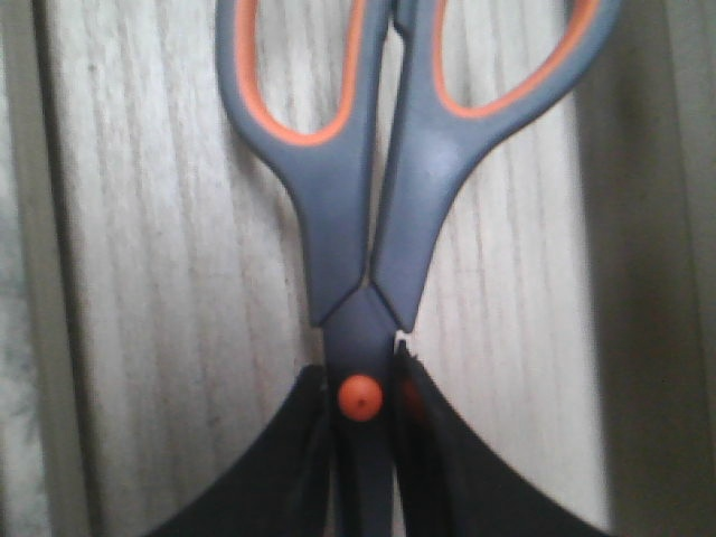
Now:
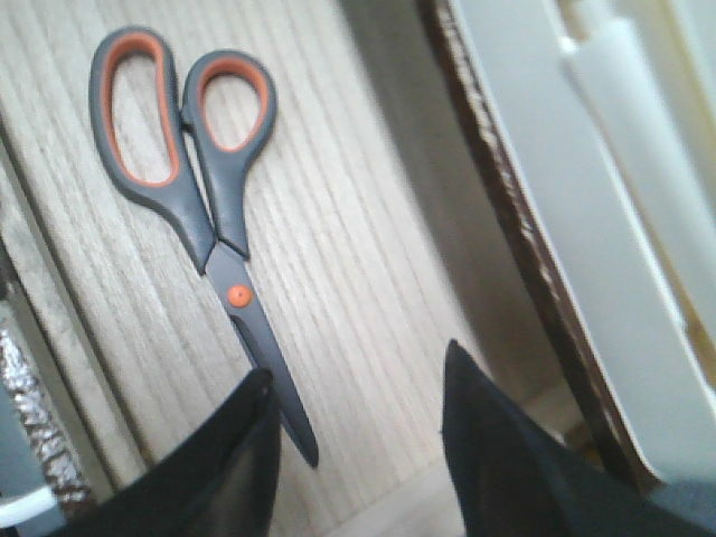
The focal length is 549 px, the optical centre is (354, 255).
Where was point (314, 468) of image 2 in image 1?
out of view
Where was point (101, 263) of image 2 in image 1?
[128, 264]
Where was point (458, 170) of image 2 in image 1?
[658, 260]
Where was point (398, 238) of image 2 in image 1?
[550, 335]
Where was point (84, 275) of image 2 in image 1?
[97, 277]
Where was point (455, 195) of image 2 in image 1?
[644, 294]
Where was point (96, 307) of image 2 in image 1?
[101, 330]
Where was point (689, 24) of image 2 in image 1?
out of view
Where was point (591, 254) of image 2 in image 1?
out of view
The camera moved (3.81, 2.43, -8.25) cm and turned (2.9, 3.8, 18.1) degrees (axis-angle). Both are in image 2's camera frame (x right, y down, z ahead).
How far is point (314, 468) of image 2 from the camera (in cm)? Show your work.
Match in image 1: out of view, so can't triangulate
Depth by eye ~ 23.2 cm
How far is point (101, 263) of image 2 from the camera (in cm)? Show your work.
Match in image 1: (128, 264)
Lens distortion: small
Corrected for the turn = (128, 264) rotated by (-2.9, -3.8, -18.1) degrees = (102, 370)
Shift in y = 370 - 263 = 107 px
Pixels from centre = 370 - 255 = 115 px
Depth = (focal length * move down - pixels from centre * move ahead) / shift = (549 * 2.43 - 115 * (-8.25)) / 107 = (1334.07 - (-948.75)) / 107 = 2282.82 / 107 = 21.3 cm
